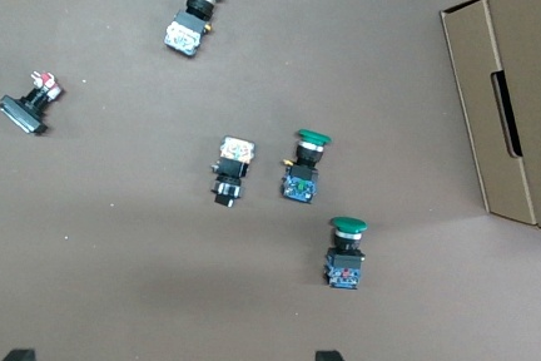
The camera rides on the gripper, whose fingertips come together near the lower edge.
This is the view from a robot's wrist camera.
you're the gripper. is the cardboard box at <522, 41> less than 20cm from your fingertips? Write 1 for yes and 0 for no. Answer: 0
